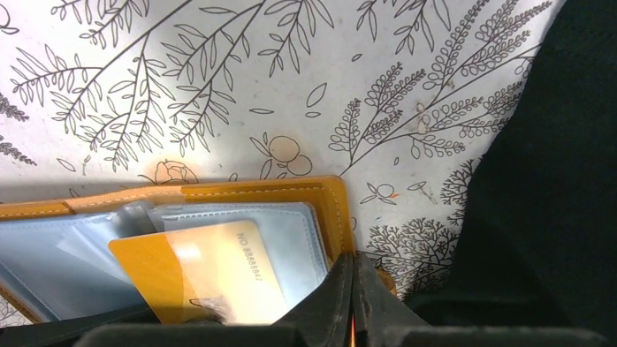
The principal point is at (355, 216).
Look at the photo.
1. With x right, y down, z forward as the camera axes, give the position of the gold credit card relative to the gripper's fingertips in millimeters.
(-59, 2, -4)
